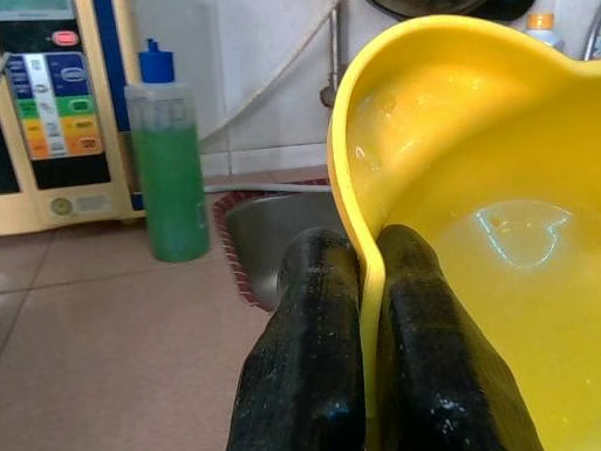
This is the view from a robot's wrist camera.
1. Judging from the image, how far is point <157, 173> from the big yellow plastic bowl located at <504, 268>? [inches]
14.4 inches
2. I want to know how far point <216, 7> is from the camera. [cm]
63.9 centimeters
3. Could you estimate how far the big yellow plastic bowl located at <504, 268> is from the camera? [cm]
13.1 centimeters
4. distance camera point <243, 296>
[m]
0.421 meters
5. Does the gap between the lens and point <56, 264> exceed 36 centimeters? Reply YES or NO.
YES
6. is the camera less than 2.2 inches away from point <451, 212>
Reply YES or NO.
NO
